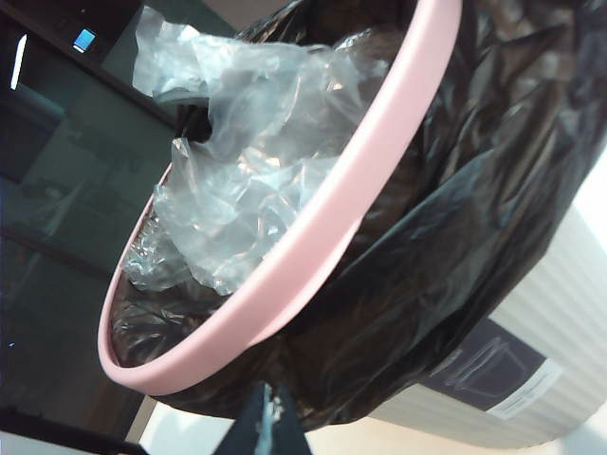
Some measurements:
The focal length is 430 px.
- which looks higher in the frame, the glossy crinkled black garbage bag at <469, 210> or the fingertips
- The glossy crinkled black garbage bag at <469, 210>
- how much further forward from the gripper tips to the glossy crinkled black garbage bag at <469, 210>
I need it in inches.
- 1.9 inches
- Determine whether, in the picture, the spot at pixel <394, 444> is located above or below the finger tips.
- Below
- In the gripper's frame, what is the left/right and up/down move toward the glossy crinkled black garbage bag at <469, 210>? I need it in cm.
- Right: 5.4 centimetres / up: 2.1 centimetres
